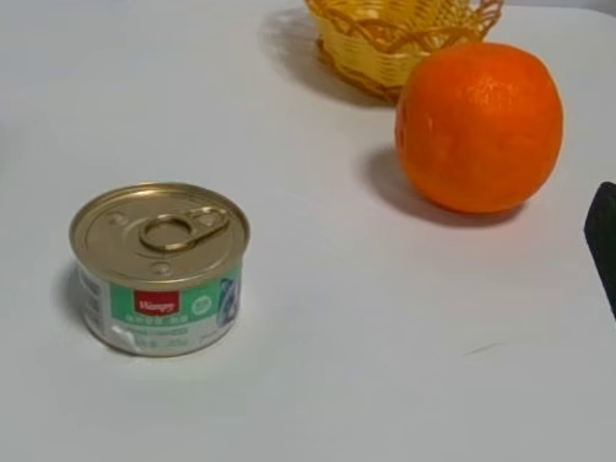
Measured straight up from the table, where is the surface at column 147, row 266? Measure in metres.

0.035 m.

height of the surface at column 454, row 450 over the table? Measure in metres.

0.000 m.

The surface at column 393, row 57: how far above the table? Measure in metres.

0.036 m.

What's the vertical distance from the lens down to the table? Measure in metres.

0.199 m.

